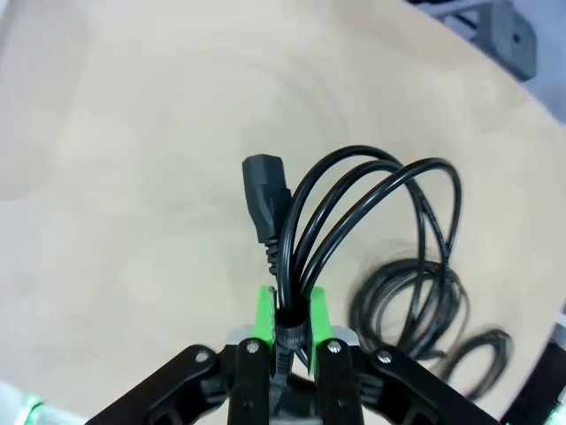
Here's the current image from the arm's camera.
Operator: Let me know the depth of the spot at (x=202, y=109).
(a) 265 millimeters (b) 147 millimeters
Robot: (a) 265 millimeters
Operator: Hey, which is nearer the camera, the spot at (x=272, y=246) or the spot at (x=47, y=346)?
(a) the spot at (x=272, y=246) (b) the spot at (x=47, y=346)
Robot: (a) the spot at (x=272, y=246)
Operator: How far off is the spot at (x=126, y=192) from whoever took this picture?
(a) 37 millimeters (b) 139 millimeters (c) 71 millimeters (d) 270 millimeters
Robot: (d) 270 millimeters
